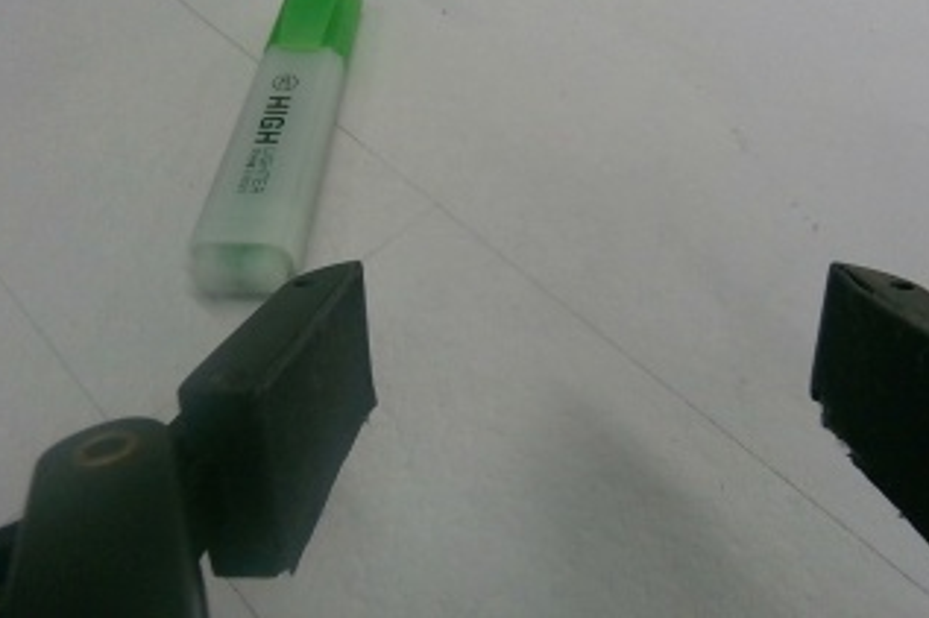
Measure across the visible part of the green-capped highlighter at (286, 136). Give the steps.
True size ≈ 2.3 cm
Edges: (240, 125), (325, 146)
Size in pixels = sqrt((325 - 240)^2 + (146 - 125)^2) = 88 px
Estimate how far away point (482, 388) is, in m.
0.151
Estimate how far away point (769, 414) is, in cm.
15.3
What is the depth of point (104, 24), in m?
0.212
